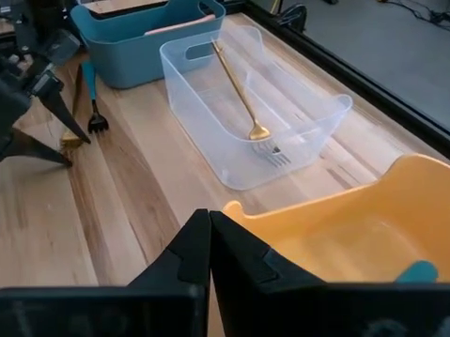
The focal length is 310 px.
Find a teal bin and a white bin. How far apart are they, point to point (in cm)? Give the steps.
Teal bin: at (124, 51), depth ≈ 39.8 cm
White bin: at (302, 115), depth ≈ 40.8 cm
Gap in the image plane ≈ 25.1 cm
Depth gap = 40.8 - 39.8 = 1.0 cm
Straight-line distance = sqrt(gap in the image plane^2 + depth gap^2) = sqrt(25.1^2 + 1.0^2) = 25.1 cm
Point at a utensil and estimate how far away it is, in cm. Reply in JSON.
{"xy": [266, 148], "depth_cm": 27.5}
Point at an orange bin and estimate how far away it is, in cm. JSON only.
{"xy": [356, 235], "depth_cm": 28.7}
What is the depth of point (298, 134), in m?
0.284
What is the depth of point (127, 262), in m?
0.275
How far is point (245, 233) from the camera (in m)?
0.083
